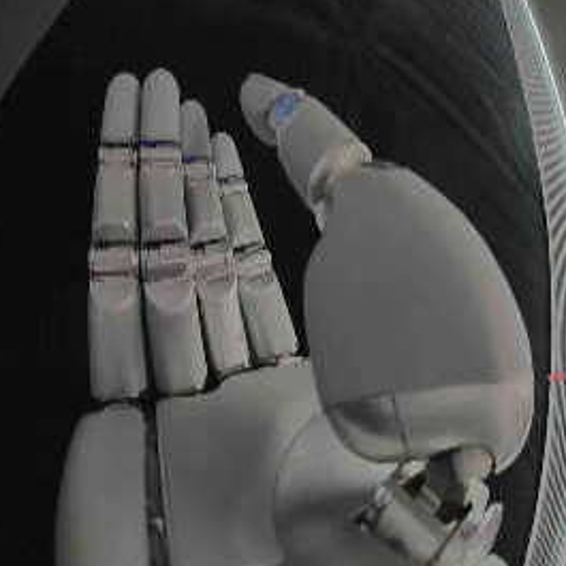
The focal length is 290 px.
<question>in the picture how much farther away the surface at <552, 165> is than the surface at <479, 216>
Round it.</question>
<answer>22 centimetres.</answer>
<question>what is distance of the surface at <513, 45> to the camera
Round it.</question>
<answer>136 centimetres.</answer>
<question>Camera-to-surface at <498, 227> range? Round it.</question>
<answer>106 centimetres.</answer>
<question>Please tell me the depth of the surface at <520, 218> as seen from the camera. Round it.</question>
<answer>115 centimetres.</answer>
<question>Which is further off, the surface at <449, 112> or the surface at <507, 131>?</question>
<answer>The surface at <507, 131>.</answer>
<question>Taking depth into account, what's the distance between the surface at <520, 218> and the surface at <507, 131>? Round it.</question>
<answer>40 centimetres.</answer>
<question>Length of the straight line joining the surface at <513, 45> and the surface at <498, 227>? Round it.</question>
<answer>140 centimetres.</answer>
